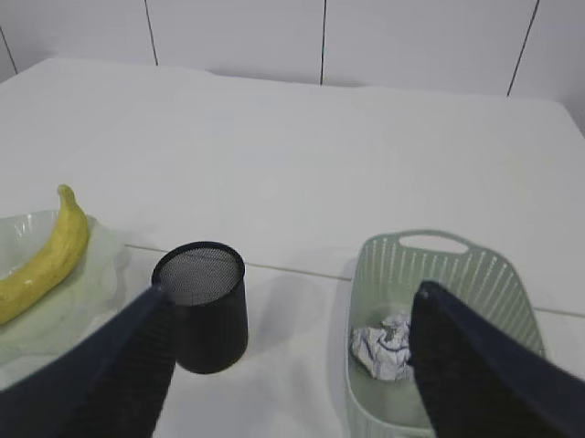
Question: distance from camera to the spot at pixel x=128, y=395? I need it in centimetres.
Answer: 8.9 centimetres.

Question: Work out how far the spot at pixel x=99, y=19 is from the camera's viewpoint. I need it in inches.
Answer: The spot at pixel x=99, y=19 sits about 41.9 inches away.

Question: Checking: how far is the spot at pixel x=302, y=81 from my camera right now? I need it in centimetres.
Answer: 103.0 centimetres, roughly.

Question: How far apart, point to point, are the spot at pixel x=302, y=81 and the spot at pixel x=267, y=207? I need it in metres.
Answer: About 0.474 metres apart.

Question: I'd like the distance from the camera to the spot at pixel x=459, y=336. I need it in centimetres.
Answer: The spot at pixel x=459, y=336 sits about 9.0 centimetres away.

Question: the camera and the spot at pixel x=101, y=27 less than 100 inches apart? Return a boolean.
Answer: true

